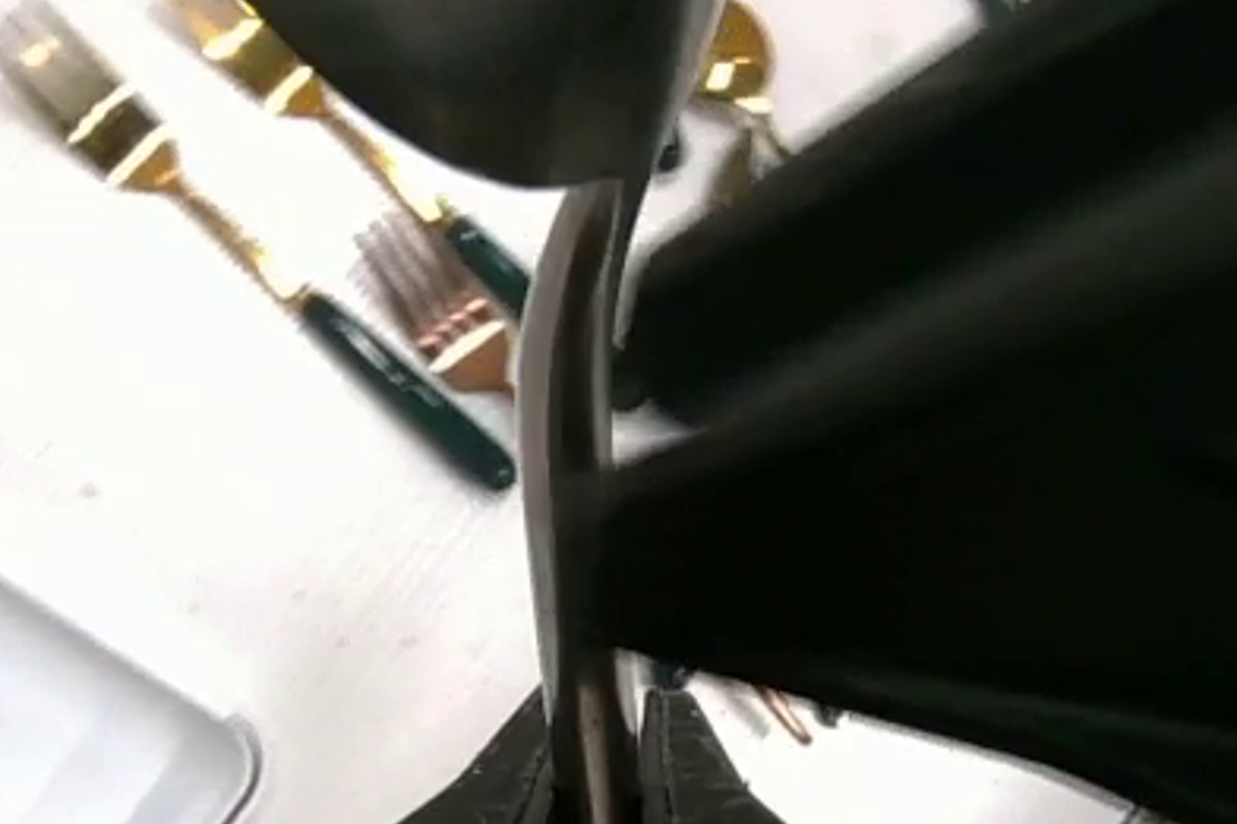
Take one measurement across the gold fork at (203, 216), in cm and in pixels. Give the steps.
Physical size ~ 18.6 cm
Edges: (2, 19), (471, 478)
Size in pixels = sqrt((471 - 2)**2 + (478 - 19)**2) = 656 px
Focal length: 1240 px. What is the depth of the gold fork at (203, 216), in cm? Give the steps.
Distance from the camera = focal length * physical size / size in pixels = 1240 * 18.6 / 656 = 35.2 cm
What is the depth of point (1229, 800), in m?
0.066
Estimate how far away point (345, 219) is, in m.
0.381
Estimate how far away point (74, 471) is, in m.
0.354
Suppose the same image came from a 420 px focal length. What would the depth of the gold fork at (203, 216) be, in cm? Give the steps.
Distance from the camera = focal length * physical size / size in pixels = 420 * 18.6 / 656 = 11.9 cm
